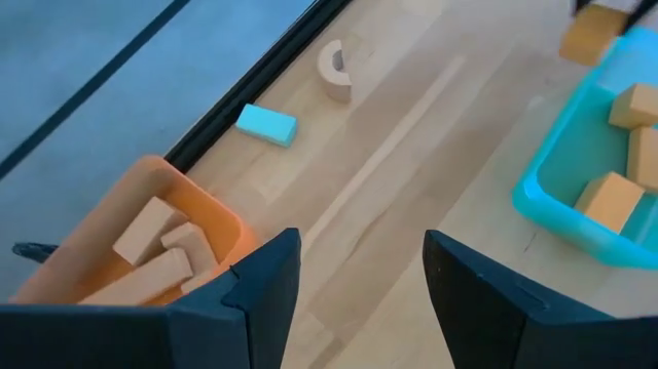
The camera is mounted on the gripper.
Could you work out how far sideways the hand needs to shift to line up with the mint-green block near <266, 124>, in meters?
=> Should be 0.080 meters to the left.
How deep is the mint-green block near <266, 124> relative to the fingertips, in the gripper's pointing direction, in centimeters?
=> Something like 25.9 centimeters.
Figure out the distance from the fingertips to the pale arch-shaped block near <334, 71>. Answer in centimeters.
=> My estimate: 28.4 centimeters.
